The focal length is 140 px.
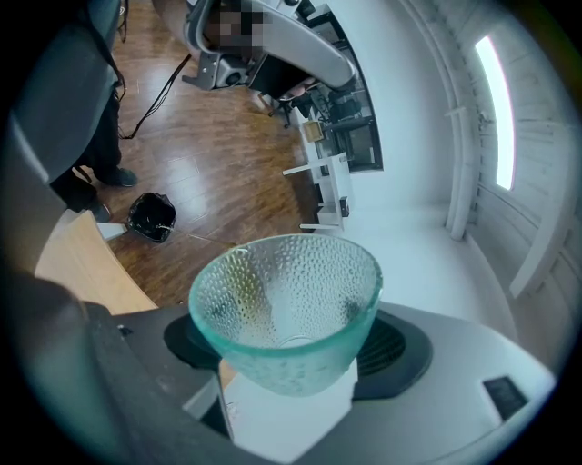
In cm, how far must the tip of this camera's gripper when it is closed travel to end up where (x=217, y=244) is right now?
134.9

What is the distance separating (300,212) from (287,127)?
1458 millimetres

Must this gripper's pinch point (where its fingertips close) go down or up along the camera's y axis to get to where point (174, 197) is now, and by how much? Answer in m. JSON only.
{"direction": "up", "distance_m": 0.313}

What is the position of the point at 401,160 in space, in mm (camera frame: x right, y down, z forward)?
(1781, -1105, 1731)

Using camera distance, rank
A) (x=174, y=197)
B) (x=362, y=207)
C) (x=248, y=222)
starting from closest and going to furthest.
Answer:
1. (x=174, y=197)
2. (x=248, y=222)
3. (x=362, y=207)

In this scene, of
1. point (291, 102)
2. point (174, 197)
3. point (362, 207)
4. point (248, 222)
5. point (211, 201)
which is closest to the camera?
point (174, 197)

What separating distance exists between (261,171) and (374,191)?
1.931 metres

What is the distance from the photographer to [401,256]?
137.0cm

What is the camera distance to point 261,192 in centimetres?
167.9

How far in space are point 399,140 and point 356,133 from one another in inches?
44.58

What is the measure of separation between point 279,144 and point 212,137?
3.513ft

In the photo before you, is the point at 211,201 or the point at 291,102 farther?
the point at 291,102

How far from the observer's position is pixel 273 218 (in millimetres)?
1847

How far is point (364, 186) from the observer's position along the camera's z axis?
2.254 metres

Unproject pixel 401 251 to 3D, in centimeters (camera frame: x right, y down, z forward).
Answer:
(137.4, 27.7, 143.5)

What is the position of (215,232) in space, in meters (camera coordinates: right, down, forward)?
(-0.719, 0.031, 1.237)

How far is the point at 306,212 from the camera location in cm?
250.9

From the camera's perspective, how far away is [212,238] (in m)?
1.210

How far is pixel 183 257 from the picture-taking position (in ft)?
3.273

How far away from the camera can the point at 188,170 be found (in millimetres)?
1006

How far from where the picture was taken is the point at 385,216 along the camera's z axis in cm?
204.4

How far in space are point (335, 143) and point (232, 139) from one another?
6.877 feet

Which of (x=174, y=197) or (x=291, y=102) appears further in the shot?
(x=291, y=102)

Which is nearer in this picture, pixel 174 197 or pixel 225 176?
pixel 174 197

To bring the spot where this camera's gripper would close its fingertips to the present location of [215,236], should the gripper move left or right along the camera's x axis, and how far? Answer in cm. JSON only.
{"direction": "left", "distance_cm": 71.3}

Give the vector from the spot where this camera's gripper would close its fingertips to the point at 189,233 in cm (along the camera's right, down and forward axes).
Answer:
(-87.2, -0.9, 94.0)

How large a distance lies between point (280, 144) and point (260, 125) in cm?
43.1
